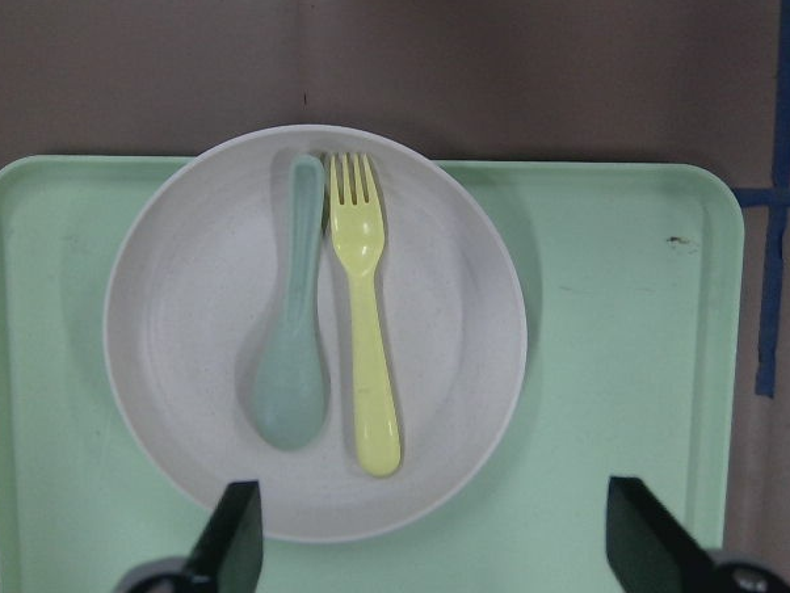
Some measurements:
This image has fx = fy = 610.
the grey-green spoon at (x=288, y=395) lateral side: Left.
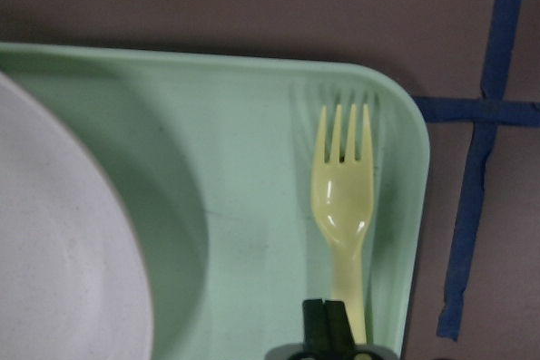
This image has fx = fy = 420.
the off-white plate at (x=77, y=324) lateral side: Left.
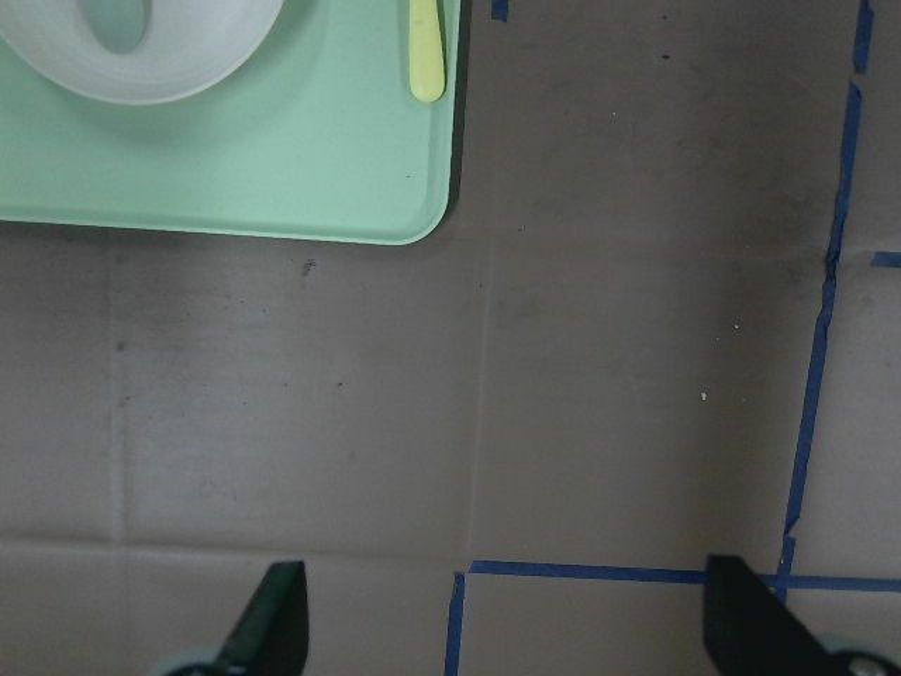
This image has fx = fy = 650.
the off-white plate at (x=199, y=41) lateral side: Left.
